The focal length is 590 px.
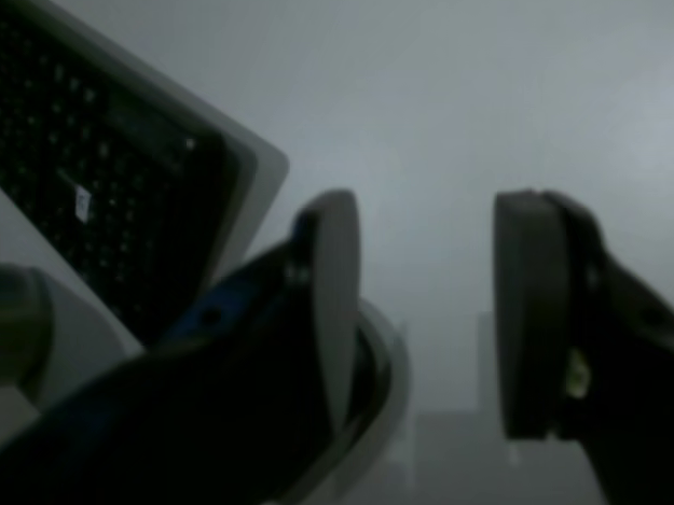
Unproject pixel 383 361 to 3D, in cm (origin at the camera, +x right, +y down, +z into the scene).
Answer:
(2.1, 4.7, 25.3)

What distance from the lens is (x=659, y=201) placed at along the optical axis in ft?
0.589

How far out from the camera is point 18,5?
44.0cm

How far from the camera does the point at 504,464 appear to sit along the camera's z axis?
8.38 inches

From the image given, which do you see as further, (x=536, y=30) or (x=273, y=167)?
(x=273, y=167)

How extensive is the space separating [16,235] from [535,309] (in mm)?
470

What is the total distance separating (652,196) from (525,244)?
0.120 metres

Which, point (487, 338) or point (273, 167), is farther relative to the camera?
point (273, 167)

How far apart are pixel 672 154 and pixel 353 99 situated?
14.3cm

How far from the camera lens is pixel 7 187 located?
43.8 centimetres

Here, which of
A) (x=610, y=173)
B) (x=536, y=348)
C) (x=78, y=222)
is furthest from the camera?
(x=78, y=222)

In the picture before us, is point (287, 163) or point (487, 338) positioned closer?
point (487, 338)

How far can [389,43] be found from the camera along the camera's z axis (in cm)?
25.9

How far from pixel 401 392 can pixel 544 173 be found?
0.108 m

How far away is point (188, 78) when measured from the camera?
13.93 inches

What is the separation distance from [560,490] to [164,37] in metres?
0.327

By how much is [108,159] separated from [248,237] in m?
0.088

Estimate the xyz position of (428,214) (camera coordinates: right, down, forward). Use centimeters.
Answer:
(3.9, -1.6, 24.1)

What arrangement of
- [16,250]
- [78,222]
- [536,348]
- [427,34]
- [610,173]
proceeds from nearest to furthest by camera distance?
[536,348], [610,173], [427,34], [78,222], [16,250]

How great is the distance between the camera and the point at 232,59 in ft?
1.079

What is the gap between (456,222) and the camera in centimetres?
23.2

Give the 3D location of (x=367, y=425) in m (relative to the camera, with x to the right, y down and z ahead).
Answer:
(0.014, 0.076, 0.258)

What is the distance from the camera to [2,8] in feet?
1.402
